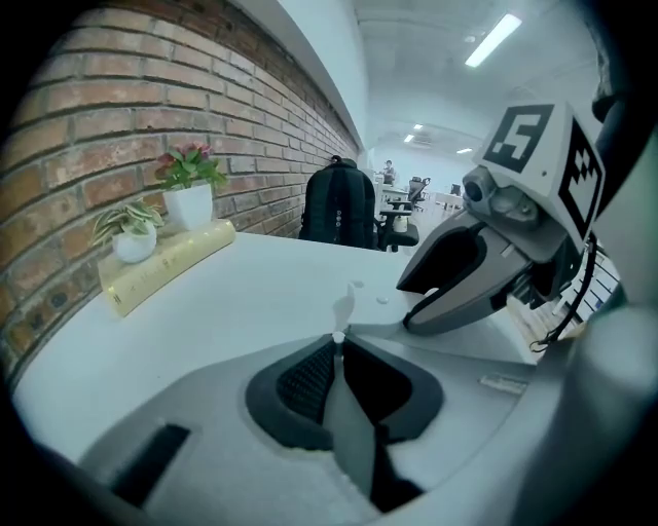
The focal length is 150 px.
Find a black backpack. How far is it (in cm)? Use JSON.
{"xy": [339, 213], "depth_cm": 68.8}
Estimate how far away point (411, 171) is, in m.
4.130
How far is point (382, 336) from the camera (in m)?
0.116
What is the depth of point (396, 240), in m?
1.201
